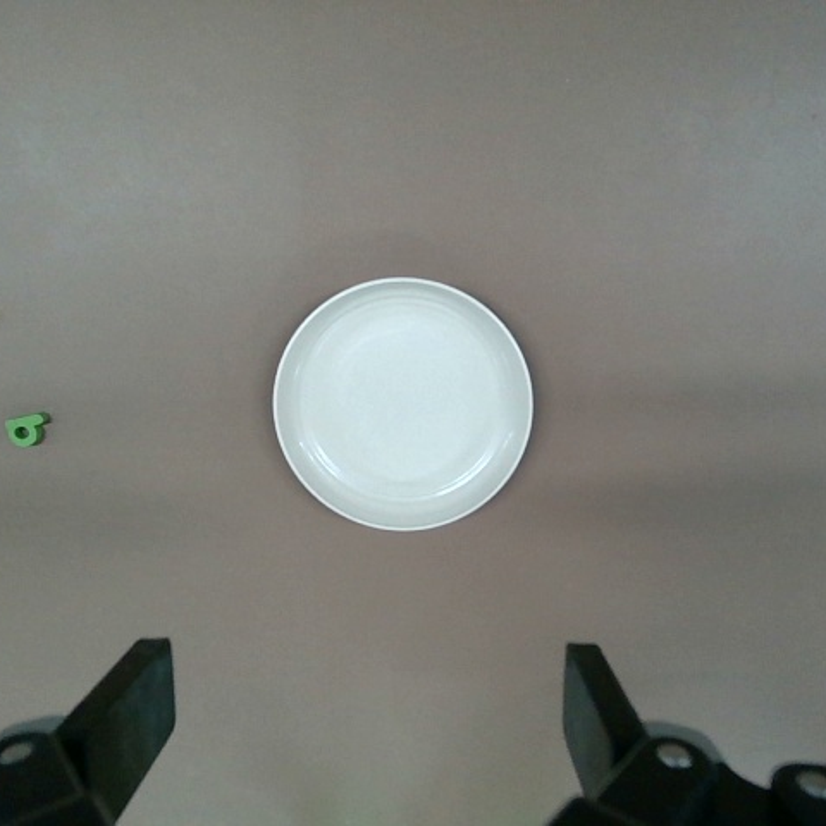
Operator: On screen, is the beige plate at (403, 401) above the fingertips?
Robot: yes
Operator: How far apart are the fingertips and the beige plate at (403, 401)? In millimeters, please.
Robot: roughly 372 millimeters
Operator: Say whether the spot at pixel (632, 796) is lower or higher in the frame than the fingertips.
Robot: lower
